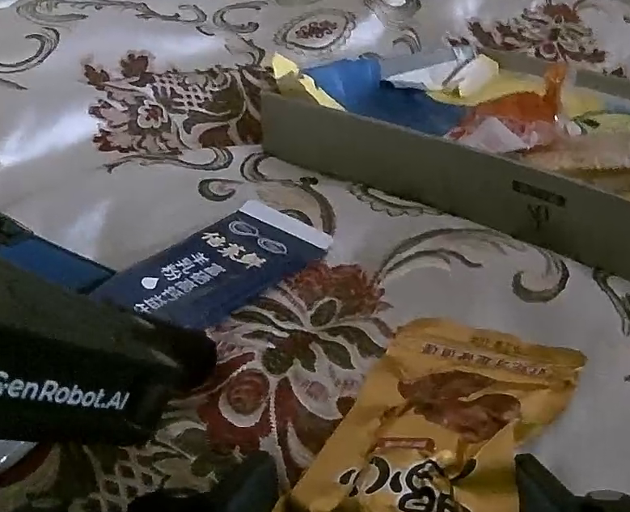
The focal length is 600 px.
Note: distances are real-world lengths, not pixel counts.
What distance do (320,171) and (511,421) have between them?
0.19 metres

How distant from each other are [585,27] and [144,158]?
1.481ft

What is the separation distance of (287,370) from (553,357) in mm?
85

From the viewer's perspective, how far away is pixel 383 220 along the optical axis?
10.08 inches

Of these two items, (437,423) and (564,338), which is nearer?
(437,423)

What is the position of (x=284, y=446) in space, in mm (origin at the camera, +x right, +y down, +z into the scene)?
(-9, 52, 162)

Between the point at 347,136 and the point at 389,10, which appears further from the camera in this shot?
the point at 389,10

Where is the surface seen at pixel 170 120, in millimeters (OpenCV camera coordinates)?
(-84, -78, 336)

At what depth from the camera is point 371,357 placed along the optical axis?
192 mm

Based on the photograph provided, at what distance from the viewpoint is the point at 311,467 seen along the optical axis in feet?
0.50

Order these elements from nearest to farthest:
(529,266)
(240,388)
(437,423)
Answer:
(437,423), (240,388), (529,266)

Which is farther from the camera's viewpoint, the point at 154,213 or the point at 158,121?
the point at 158,121

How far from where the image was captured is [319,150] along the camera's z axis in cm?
31.1

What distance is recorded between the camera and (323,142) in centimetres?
30.8

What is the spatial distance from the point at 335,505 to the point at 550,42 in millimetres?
500

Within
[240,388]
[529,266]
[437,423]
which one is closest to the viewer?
[437,423]

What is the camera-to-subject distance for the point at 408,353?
190 millimetres

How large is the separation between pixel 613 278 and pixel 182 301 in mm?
164

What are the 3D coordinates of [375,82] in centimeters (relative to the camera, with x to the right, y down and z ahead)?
(3.9, -11.8, 39.7)

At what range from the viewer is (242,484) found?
0.11 m

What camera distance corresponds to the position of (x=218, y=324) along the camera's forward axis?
7.81 inches

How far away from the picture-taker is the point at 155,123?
1.081 ft

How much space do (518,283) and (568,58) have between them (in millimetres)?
371
